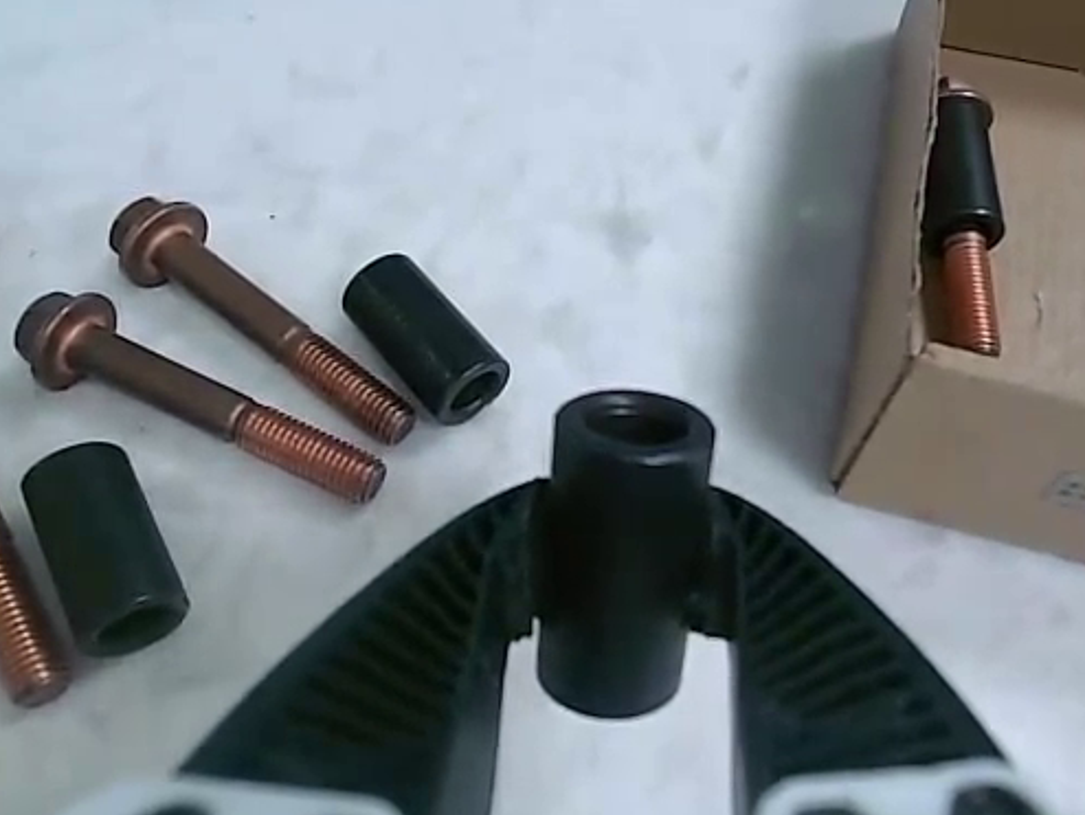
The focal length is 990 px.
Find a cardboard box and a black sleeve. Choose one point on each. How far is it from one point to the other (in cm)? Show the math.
Cardboard box: pixel (1079, 460), depth ~ 14.7 cm
Black sleeve: pixel (631, 532), depth ~ 11.3 cm
Difference across the image ~ 6.6 cm
Depth difference = 14.7 - 11.3 = 3.4 cm
Total distance = sqrt(difference across the image**2 + depth difference**2) = sqrt(6.6**2 + 3.4**2) = 7.4 cm
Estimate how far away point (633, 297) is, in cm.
20.6
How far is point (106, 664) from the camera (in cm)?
16.3
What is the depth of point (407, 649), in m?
0.098
